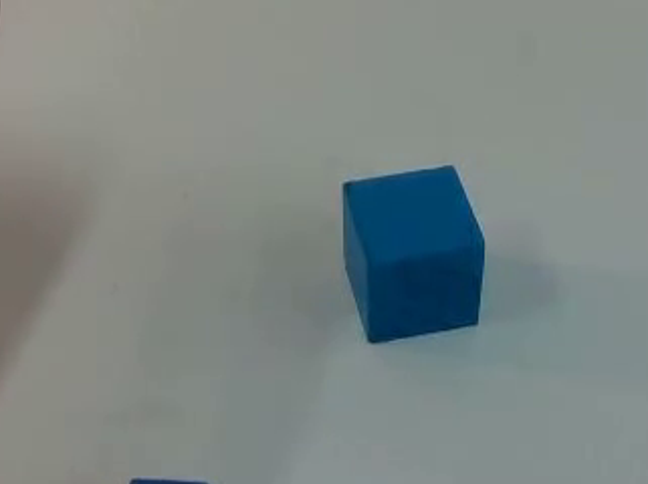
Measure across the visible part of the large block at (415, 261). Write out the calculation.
True size ≈ 6.8 cm
Edges: (401, 174), (428, 333)
Apparent size = √((428 − 401)² + (333 − 174)²) = 161 px
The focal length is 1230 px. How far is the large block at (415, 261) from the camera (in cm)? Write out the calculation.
Depth = focal length × true size / apparent size = 1230 × 6.8 / 161 = 52.0 cm
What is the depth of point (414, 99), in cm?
63.2
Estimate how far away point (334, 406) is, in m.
0.50
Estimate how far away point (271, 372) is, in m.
0.51
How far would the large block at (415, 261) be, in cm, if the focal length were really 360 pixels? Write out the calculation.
Depth = focal length × true size / apparent size = 360 × 6.8 / 161 = 15.2 cm
